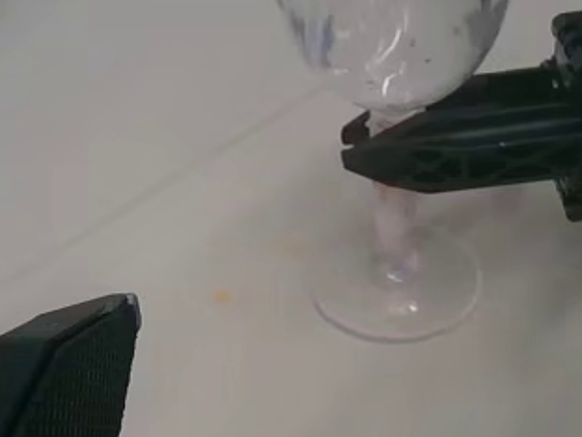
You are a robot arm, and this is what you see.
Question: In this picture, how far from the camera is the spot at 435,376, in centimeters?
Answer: 25.2 centimeters

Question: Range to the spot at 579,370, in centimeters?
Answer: 24.1 centimeters

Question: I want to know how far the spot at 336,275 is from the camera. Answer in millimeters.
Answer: 292 millimeters

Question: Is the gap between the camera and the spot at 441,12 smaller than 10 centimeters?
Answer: no

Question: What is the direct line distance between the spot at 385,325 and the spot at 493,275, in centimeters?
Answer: 4.8 centimeters

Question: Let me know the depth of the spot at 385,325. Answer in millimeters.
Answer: 270 millimeters

